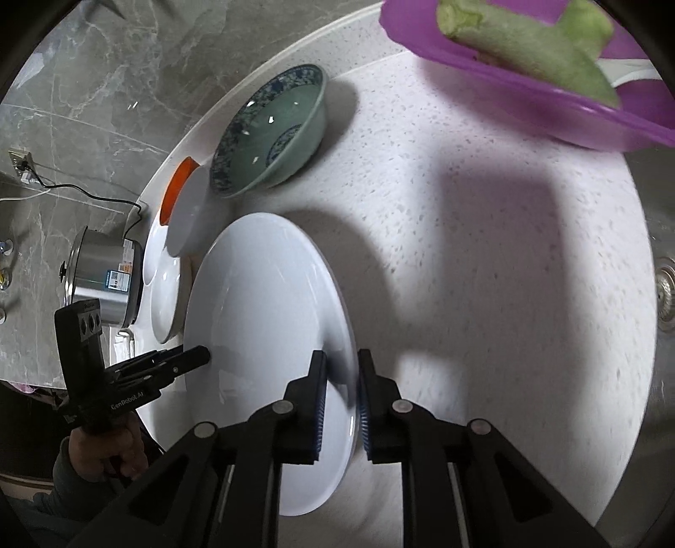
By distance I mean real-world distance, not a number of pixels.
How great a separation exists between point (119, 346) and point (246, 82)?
0.730 metres

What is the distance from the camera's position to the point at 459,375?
4.61 inches

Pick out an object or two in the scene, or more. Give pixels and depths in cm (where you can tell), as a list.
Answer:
- held plate [267, 316]: 17.9 cm
- steel rice cooker [105, 278]
- green vegetable [527, 42]
- purple container [527, 97]

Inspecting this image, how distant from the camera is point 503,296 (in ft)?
0.364

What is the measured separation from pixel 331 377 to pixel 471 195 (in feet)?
0.409

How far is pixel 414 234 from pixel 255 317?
128mm

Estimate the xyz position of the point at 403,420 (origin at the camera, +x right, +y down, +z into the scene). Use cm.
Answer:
(2.0, 3.9, 7.1)

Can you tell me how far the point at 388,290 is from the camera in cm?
14.7

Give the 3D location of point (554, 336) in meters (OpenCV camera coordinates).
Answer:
(0.106, 0.021, 0.092)

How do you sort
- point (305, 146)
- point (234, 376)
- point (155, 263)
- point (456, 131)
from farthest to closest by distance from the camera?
point (155, 263)
point (234, 376)
point (305, 146)
point (456, 131)

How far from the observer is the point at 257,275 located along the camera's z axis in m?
0.182

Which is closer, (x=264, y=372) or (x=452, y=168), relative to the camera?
(x=452, y=168)

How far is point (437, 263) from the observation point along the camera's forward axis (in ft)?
0.436

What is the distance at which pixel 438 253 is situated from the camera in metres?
0.133

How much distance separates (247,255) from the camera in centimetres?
18.2

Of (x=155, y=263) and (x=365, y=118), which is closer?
(x=365, y=118)

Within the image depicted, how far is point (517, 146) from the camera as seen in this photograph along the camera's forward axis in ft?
0.355

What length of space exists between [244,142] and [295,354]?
0.227 m
